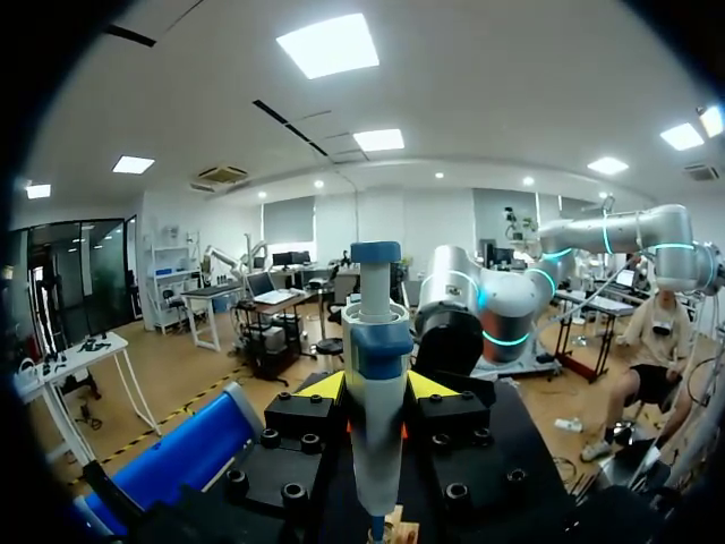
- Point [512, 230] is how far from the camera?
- It's about 80.2 inches away.
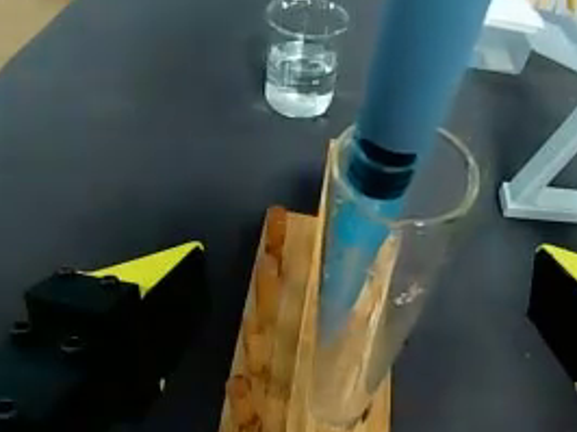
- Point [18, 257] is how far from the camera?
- It's about 10.7 inches away.
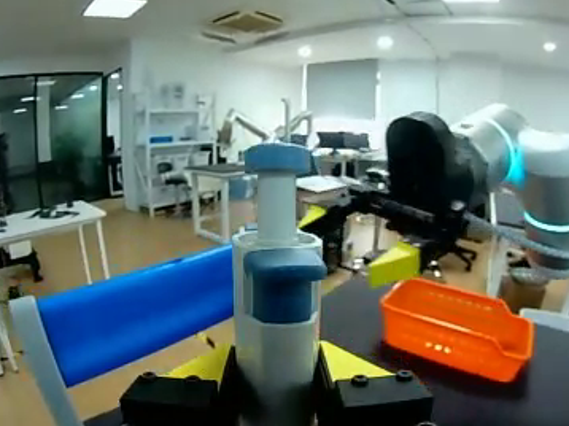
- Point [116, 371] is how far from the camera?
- It's about 57.3 inches away.
